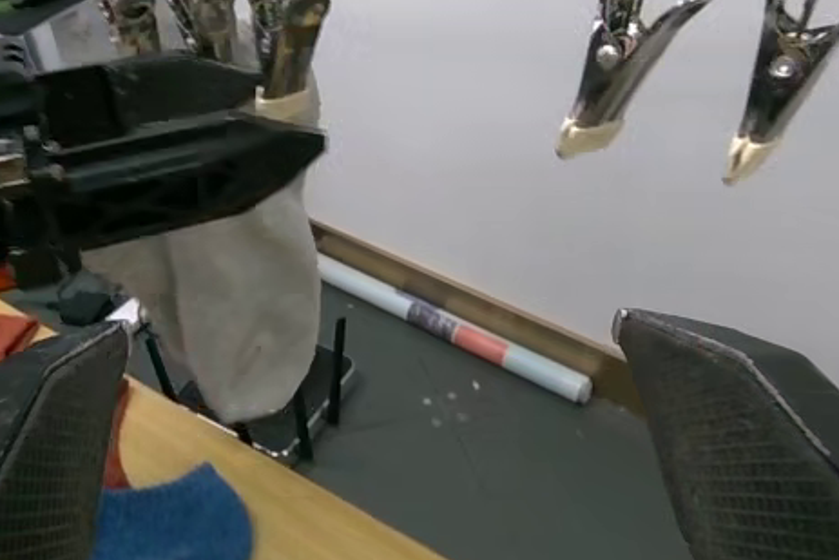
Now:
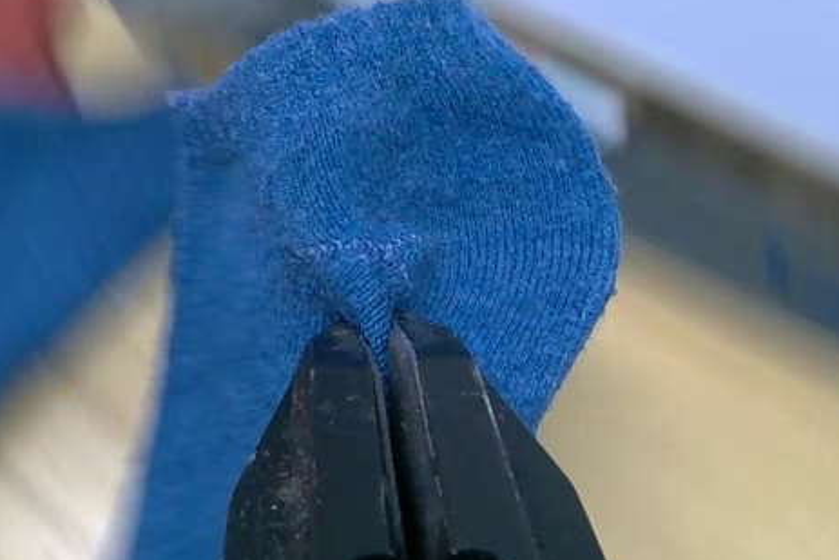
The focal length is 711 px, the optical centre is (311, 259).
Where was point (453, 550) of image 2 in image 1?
on the gripper
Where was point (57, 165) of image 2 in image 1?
[120, 547]
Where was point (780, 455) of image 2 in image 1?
out of view
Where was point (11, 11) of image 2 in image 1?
hidden
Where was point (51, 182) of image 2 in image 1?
out of view
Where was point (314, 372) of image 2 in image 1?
on the gripper
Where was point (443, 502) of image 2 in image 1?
on the gripper
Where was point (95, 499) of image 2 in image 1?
out of view
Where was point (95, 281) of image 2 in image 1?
out of view
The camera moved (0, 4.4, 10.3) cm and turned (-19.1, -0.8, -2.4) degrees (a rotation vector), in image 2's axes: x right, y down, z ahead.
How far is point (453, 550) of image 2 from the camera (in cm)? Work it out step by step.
Same point in image 1: it moves with the camera, so can't triangulate
Depth by eye ≈ 5.8 cm
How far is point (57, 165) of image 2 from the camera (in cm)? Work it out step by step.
Same point in image 1: (120, 547)
Lens distortion: small
Corrected for the turn = (120, 547) rotated by (19.1, 0.8, 2.4) degrees = (137, 288)
Parallax in y = 288 − 165 = 123 px
Pixels from centre = 288 − 259 = 29 px
Depth = (focal length × move down − pixels from centre × move ahead) ÷ parallax = (711 × 4.4 − 29 × 10.3) ÷ 123 = (3128.4 − 298.7) ÷ 123 = 2829.7 ÷ 123 = 23.0 cm
